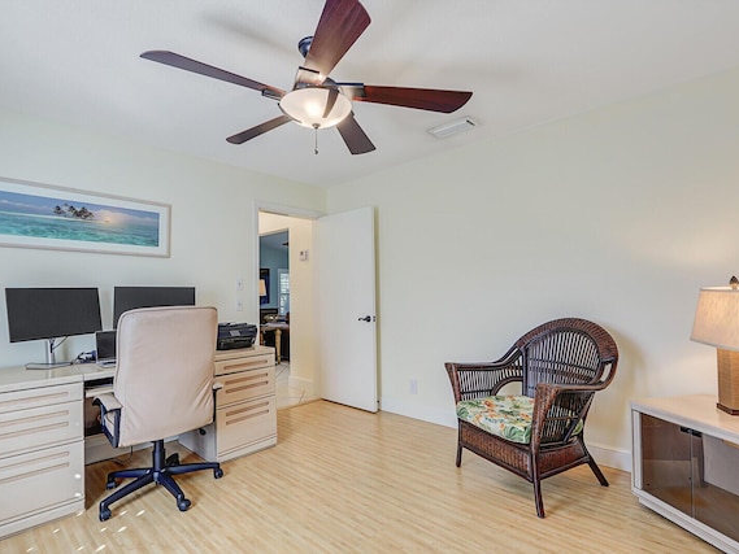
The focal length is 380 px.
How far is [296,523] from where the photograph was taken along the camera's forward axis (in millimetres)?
1930

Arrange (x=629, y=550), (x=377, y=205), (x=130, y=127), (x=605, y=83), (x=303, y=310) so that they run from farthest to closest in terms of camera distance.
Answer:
(x=303, y=310) → (x=377, y=205) → (x=130, y=127) → (x=605, y=83) → (x=629, y=550)

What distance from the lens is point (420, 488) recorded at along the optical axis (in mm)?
2261

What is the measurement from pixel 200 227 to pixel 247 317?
3.00ft

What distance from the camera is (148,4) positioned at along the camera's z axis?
154 cm

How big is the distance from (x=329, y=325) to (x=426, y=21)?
299 centimetres

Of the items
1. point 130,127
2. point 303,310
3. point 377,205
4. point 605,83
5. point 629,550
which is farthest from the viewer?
point 303,310

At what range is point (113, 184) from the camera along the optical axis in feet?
9.16

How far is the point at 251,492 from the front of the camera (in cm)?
223

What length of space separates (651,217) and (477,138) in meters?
1.34

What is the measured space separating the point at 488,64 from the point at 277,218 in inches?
159

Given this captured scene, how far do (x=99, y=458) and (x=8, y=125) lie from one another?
2.32 m

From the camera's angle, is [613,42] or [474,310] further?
[474,310]

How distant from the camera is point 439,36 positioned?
179 cm

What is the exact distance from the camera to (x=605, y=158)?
8.29ft

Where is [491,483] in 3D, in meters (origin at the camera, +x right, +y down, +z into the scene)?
(0.74, 1.26, 2.32)

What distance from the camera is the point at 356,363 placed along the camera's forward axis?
12.5 feet

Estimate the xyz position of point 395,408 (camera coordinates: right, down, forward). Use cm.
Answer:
(25, 127, 369)

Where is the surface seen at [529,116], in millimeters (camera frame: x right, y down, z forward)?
(1103, -1113, 2647)

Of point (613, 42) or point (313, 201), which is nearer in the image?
point (613, 42)

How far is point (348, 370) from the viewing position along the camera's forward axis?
387cm

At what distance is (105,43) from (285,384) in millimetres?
3924

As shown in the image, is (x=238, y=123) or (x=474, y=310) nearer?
(x=238, y=123)
